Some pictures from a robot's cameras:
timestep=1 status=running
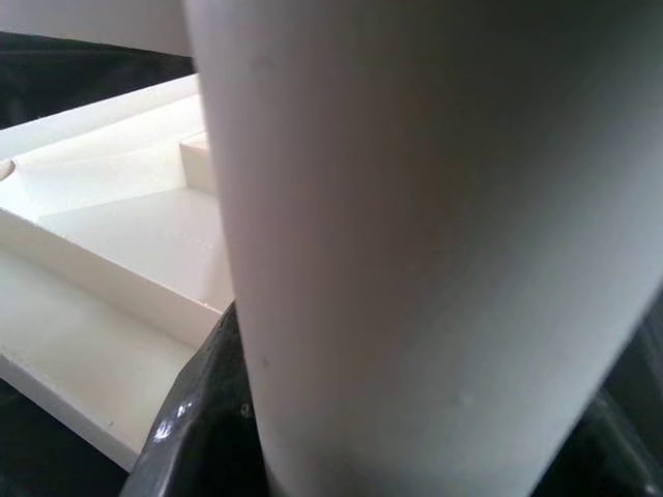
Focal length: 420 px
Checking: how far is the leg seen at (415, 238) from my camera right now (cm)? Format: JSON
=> {"estimate_cm": 5}
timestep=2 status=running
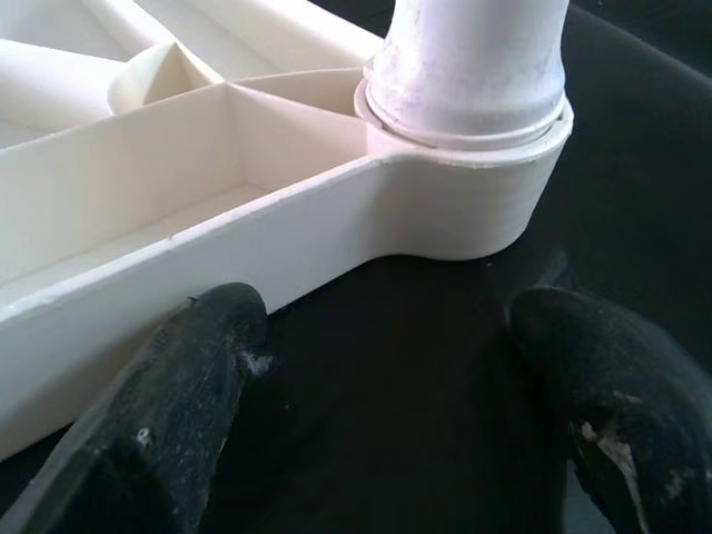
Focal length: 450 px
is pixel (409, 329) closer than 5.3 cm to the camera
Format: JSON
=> {"estimate": false}
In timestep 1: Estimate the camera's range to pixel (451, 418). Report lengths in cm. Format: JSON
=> {"estimate_cm": 6}
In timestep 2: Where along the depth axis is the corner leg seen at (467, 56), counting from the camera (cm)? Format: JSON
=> {"estimate_cm": 8}
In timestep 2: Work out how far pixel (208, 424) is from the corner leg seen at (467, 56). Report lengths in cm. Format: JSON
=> {"estimate_cm": 8}
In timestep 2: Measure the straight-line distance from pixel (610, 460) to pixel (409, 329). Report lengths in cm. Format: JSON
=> {"estimate_cm": 5}
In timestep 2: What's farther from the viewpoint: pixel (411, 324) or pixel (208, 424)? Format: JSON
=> {"estimate": "pixel (411, 324)"}
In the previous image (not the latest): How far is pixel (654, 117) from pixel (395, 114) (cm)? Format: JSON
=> {"estimate_cm": 3}
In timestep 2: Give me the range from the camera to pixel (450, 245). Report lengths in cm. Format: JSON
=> {"estimate_cm": 11}
